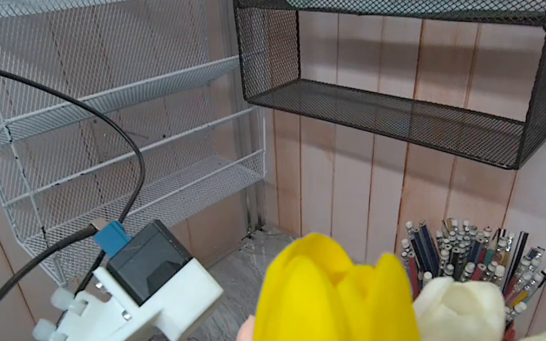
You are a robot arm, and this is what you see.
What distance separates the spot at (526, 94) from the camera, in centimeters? roughly 47.9 centimeters
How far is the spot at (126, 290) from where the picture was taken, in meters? roughly 0.187 meters
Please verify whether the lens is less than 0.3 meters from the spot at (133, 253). yes
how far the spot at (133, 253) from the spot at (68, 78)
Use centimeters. roughly 43.9 centimeters
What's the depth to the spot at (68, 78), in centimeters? roughly 56.6 centimeters
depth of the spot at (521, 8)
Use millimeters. roughly 333 millimeters
